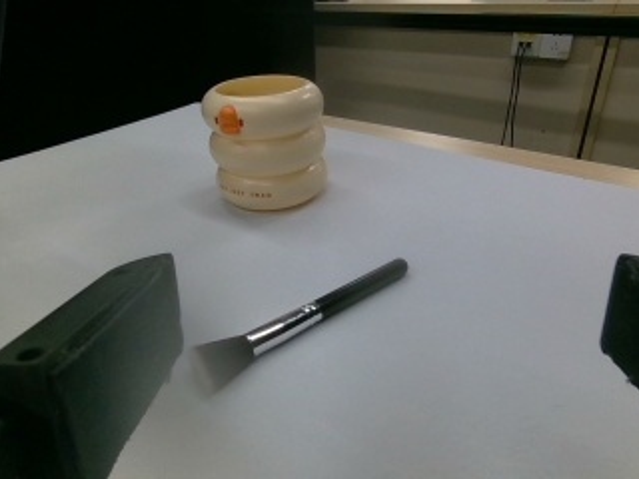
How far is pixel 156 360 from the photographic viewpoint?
0.264ft

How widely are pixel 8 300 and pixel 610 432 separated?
36.3 cm

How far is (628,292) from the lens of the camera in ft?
0.242

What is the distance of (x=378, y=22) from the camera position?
1.225 metres

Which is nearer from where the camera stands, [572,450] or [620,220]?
[572,450]

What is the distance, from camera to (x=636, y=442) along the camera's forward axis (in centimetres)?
17.8

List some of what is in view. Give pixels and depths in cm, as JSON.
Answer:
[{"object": "cup", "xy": [266, 142], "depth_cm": 35.0}]

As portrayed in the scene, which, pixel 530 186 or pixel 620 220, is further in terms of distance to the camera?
pixel 530 186

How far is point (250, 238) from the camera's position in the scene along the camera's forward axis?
0.352m

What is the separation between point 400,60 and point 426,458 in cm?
161.2

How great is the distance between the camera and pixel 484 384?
212 millimetres

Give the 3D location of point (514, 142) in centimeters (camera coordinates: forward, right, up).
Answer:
(146.7, 68.2, 33.9)

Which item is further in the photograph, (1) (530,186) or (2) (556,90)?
(2) (556,90)

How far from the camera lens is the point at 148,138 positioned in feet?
1.940

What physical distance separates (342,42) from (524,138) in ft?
2.586

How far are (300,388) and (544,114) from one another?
4.767 feet

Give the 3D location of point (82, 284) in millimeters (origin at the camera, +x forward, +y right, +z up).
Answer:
(315, -164, -31)

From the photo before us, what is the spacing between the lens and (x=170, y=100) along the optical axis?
1.170 metres
